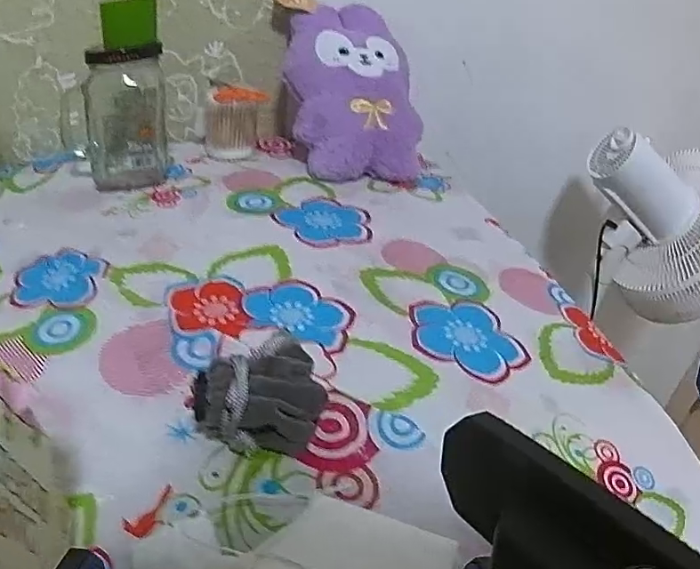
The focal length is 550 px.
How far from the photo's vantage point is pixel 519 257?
47.8 centimetres

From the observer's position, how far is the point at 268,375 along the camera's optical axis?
9.97 inches

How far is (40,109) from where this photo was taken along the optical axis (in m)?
0.55

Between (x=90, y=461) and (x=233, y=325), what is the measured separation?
5.11 inches

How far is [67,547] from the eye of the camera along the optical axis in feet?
0.58

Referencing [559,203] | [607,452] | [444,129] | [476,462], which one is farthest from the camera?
[559,203]

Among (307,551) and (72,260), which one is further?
(72,260)

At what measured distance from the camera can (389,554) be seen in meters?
0.19

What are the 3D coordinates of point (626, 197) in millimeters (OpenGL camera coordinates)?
(378, 136, -681)

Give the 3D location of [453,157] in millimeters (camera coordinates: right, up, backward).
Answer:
(148, 185, -764)

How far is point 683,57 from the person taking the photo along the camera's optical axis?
763mm

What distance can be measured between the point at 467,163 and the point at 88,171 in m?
0.51

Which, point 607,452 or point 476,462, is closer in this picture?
point 476,462

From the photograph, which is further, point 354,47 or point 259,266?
point 354,47

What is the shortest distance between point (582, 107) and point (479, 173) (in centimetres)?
20.9

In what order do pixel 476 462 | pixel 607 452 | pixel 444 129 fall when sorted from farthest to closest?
pixel 444 129, pixel 607 452, pixel 476 462

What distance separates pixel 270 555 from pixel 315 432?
102 millimetres

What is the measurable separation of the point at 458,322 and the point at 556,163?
0.56 m

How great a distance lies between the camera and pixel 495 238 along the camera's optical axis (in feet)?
1.64

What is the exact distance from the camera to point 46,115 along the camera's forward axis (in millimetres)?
554

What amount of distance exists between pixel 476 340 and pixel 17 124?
0.56 m

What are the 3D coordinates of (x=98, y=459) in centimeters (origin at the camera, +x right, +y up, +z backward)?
(-12.2, -8.2, -23.5)

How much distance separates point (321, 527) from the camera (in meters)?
0.19
